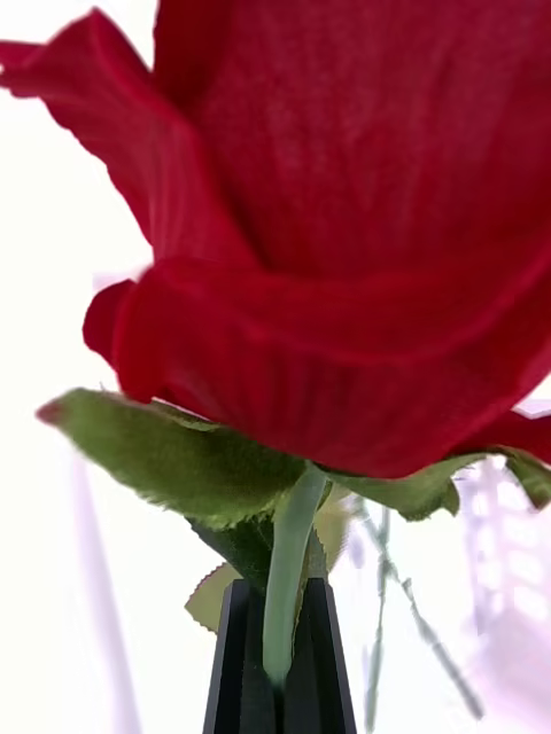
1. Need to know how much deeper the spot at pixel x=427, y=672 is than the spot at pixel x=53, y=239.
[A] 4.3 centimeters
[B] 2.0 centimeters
[A] 4.3 centimeters
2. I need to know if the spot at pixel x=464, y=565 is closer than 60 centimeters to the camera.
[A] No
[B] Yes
[B] Yes
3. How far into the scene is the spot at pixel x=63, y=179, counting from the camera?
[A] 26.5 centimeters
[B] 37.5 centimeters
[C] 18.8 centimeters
[A] 26.5 centimeters
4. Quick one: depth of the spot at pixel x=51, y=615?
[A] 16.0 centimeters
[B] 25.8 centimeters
[B] 25.8 centimeters
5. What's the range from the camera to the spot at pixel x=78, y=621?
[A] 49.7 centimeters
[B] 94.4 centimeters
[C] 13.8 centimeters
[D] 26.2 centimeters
[D] 26.2 centimeters
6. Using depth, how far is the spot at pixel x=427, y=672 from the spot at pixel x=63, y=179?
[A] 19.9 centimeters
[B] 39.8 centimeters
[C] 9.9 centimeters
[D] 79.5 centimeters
[B] 39.8 centimeters
